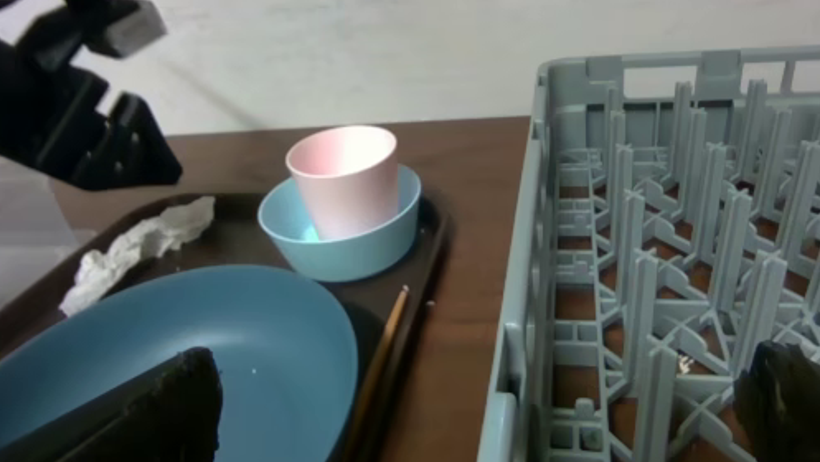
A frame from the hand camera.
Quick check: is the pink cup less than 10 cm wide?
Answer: Yep.
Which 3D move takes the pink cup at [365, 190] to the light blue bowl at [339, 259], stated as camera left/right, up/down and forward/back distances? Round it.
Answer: Left 2 cm; down 5 cm; forward 1 cm.
